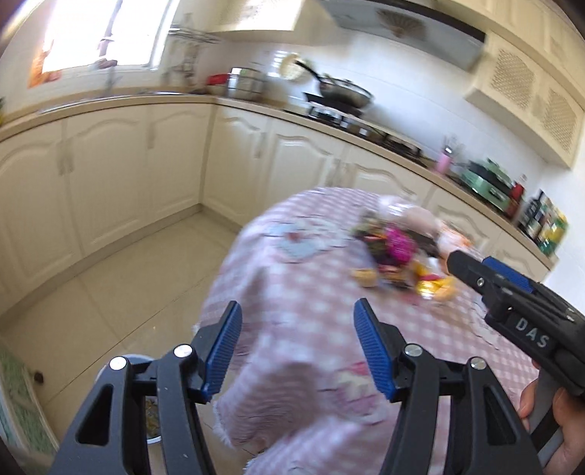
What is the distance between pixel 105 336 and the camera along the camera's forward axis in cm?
65.2

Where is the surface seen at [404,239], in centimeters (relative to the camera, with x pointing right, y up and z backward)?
(14.7, -0.1, -28.5)

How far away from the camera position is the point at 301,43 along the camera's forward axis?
1260mm

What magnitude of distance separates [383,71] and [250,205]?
1.22 metres

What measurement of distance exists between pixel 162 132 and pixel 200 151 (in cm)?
33.2

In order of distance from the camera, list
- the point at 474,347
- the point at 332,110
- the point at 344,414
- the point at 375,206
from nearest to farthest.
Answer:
the point at 344,414 < the point at 474,347 < the point at 375,206 < the point at 332,110

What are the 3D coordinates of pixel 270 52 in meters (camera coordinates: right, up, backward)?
(-0.181, 1.446, -1.399)

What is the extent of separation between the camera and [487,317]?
87 millimetres

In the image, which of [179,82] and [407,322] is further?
[179,82]

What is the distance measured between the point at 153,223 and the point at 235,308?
1346 millimetres

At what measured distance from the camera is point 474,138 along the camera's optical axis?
1038 millimetres

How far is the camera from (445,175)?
43.43 inches

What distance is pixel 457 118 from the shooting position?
1.05 m

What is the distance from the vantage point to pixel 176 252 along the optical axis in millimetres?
1174

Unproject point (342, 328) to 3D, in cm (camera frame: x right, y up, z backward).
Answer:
(4.2, -7.6, -18.2)

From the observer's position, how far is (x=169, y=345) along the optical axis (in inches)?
29.50

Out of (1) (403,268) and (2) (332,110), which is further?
(2) (332,110)

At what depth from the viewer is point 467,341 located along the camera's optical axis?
0.642 ft

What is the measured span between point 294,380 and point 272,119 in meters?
1.13

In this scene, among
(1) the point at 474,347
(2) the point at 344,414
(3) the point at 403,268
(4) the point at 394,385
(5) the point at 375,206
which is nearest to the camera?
(4) the point at 394,385

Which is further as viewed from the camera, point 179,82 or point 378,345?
point 179,82

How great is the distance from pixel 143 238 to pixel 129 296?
0.43 meters

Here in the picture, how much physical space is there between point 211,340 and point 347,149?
1.00 m
